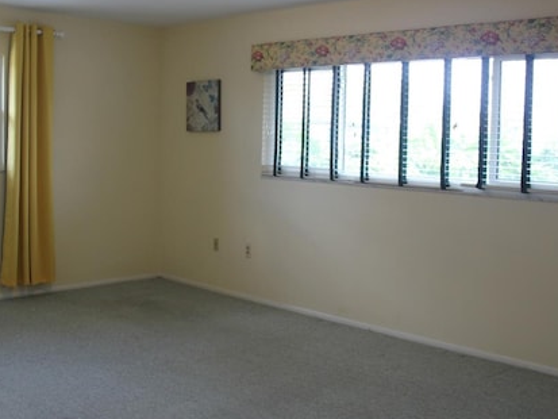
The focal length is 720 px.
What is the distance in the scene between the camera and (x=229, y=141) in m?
5.99

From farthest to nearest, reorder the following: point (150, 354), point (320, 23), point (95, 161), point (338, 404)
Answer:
point (95, 161), point (320, 23), point (150, 354), point (338, 404)

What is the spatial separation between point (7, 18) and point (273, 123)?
2.23 meters

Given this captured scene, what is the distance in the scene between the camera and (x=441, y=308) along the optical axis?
4648 mm

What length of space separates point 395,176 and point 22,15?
3.19 meters

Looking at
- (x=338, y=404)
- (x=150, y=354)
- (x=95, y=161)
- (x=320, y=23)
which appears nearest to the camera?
(x=338, y=404)

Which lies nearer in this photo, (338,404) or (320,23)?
(338,404)

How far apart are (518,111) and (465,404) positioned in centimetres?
176

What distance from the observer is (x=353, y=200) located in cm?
511

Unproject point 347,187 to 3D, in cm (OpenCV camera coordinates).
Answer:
(49, -16, 514)

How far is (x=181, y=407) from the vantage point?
352 cm

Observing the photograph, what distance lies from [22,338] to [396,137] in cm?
279

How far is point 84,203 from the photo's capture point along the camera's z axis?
6209 millimetres

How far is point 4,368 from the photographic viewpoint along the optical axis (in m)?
4.06

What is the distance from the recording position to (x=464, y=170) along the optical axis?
4.55 metres

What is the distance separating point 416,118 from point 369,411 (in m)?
2.07

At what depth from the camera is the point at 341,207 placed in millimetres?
5184

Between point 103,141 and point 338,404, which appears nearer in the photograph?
point 338,404

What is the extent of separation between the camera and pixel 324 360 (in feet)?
14.2

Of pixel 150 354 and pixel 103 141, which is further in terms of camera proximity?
pixel 103 141

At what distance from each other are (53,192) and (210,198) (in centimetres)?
130

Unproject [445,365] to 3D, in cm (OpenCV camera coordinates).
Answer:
(98, 92, 426)

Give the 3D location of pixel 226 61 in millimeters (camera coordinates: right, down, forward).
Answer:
(-435, -1222, 5940)
